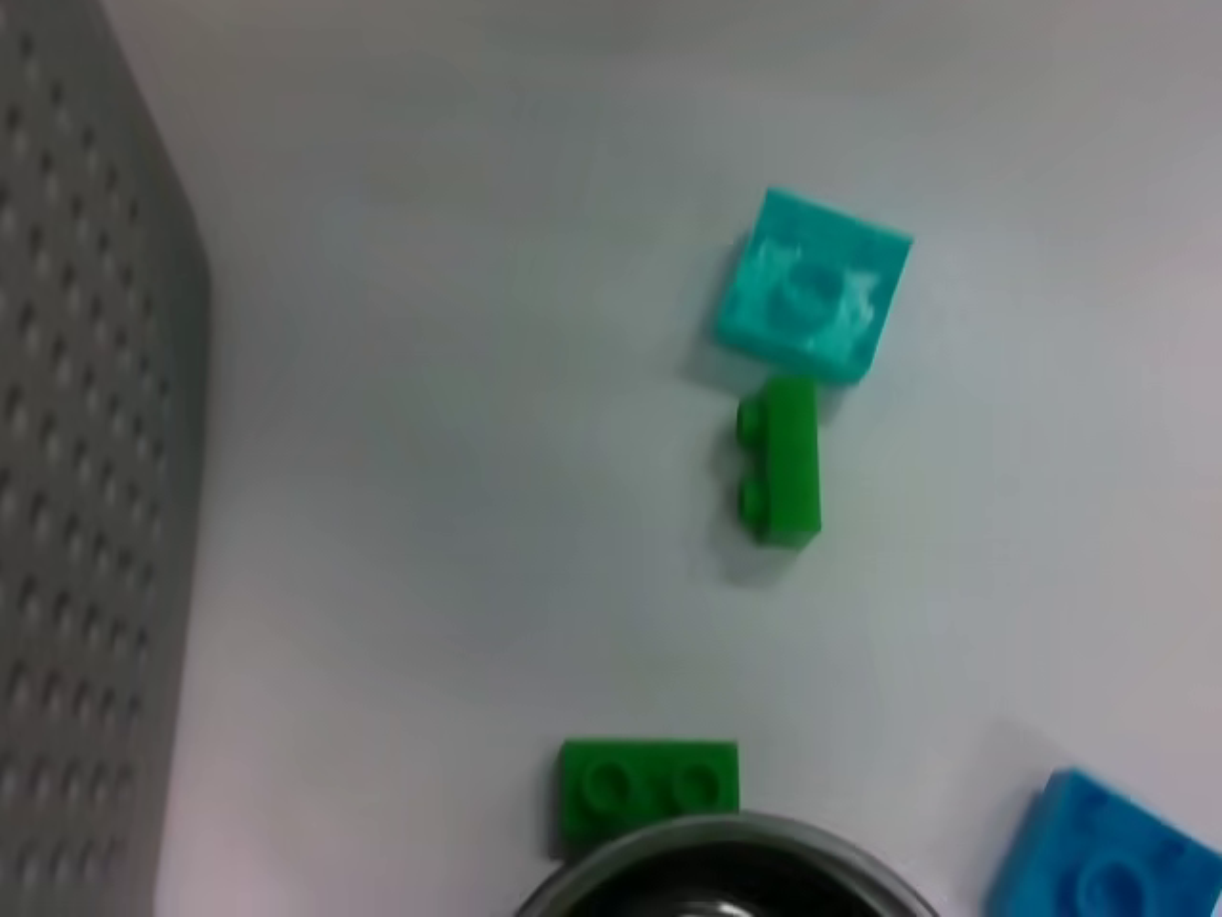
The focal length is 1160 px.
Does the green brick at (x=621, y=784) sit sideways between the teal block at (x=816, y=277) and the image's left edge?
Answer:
Yes
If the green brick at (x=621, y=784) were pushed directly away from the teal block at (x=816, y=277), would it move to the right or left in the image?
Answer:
Left
